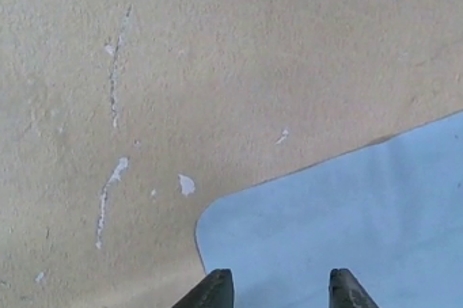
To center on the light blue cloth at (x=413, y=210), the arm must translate right.
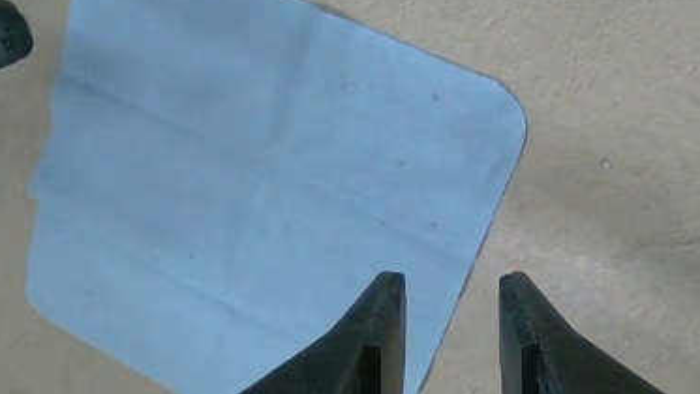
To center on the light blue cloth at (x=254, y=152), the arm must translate left.
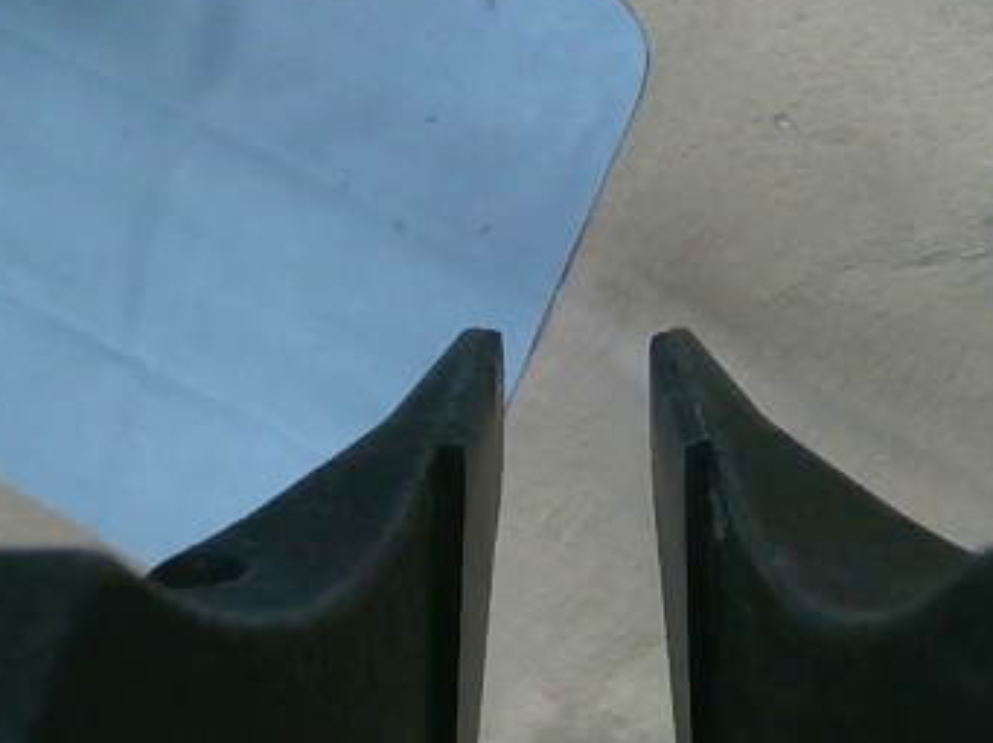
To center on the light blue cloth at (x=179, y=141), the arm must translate left.
